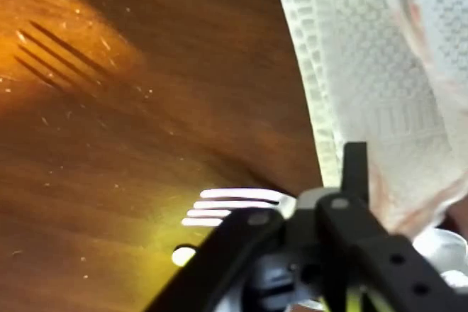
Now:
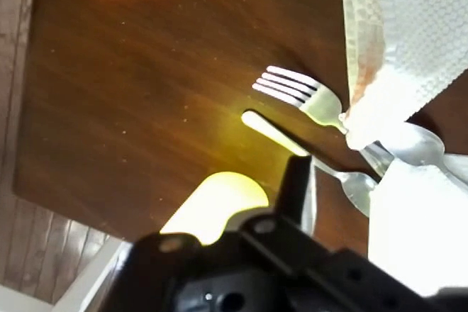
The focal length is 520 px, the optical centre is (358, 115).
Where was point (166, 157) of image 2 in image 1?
out of view
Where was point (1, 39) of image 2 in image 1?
out of view
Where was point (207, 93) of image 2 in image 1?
[111, 235]
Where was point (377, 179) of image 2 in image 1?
hidden
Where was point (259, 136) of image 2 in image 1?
hidden
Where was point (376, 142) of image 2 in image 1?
hidden
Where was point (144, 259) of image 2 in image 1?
on the gripper
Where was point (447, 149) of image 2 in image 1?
out of view
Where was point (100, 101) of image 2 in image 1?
out of view
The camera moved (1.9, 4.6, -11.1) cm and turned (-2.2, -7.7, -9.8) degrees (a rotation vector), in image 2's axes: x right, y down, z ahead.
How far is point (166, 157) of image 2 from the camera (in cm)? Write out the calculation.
In image 1: out of view, so can't triangulate
Depth: about 41.4 cm
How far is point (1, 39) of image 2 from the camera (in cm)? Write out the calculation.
In image 1: out of view, so can't triangulate
Depth: about 130.8 cm
